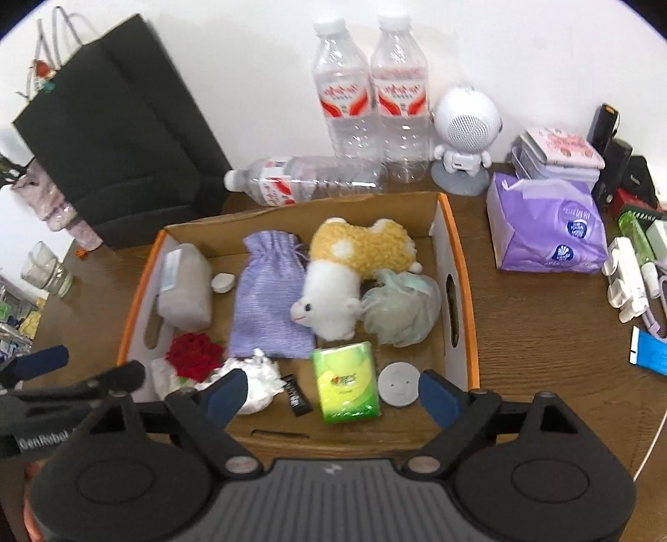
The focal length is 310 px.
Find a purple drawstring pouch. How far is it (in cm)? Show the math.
Pixel: (272, 277)
Edge pixels: (271, 357), (273, 230)
Span in the image = sqrt((273 - 271)^2 + (357 - 230)^2) = 127 px
Real span ≈ 13.0 cm
Distance from the camera = focal length * real span / span in the image = 310 * 13.0 / 127 = 31.7 cm
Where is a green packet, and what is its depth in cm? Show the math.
Pixel: (346, 379)
Edge pixels: (341, 347), (352, 420)
Span in the image = sqrt((352 - 341)^2 + (420 - 347)^2) = 74 px
Real span ≈ 6.4 cm
Distance from the camera = focal length * real span / span in the image = 310 * 6.4 / 74 = 26.8 cm
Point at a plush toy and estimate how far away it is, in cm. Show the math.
Pixel: (346, 254)
Edge pixels: (295, 321), (397, 223)
Span in the image = sqrt((397 - 295)^2 + (321 - 223)^2) = 141 px
Real span ≈ 13.4 cm
Distance from the camera = focal length * real span / span in the image = 310 * 13.4 / 141 = 29.5 cm
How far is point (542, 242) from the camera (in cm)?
25.1
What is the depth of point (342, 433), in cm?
26.1
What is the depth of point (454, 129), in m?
0.291
